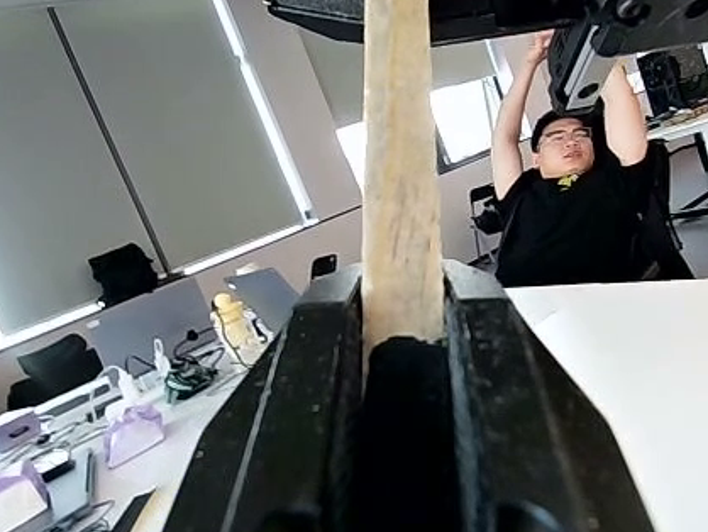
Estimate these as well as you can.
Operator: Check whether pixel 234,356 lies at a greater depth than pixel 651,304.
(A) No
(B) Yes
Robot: B
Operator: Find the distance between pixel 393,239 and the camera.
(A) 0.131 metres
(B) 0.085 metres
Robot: B
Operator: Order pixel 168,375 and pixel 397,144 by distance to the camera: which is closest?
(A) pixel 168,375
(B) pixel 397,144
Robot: B
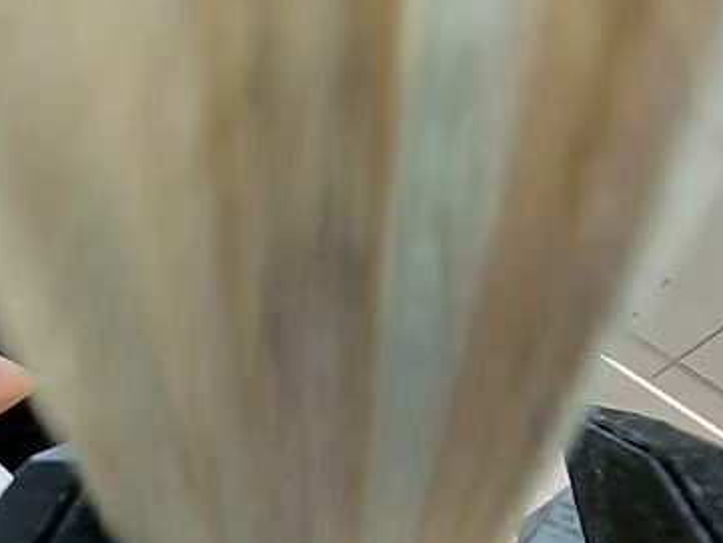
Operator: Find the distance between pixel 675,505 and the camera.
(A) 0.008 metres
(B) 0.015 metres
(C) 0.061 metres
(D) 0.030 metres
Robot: C
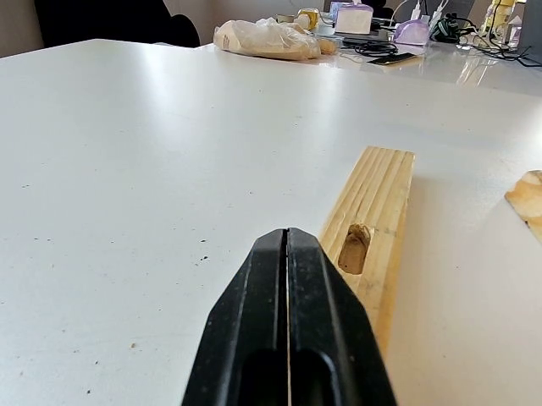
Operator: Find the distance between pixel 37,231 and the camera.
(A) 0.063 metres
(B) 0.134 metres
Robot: B
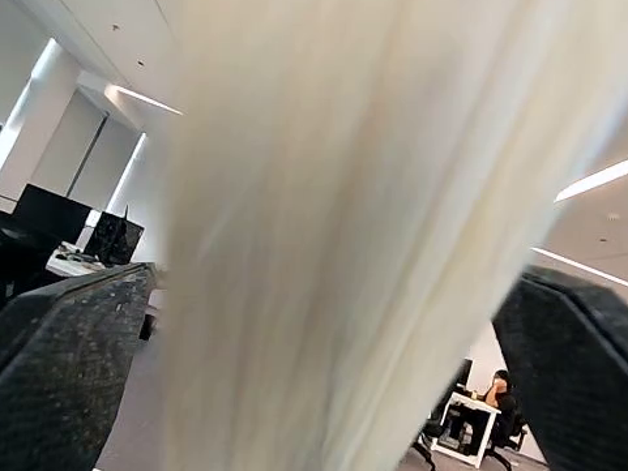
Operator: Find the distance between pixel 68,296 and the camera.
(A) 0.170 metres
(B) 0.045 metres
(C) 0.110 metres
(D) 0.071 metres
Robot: D
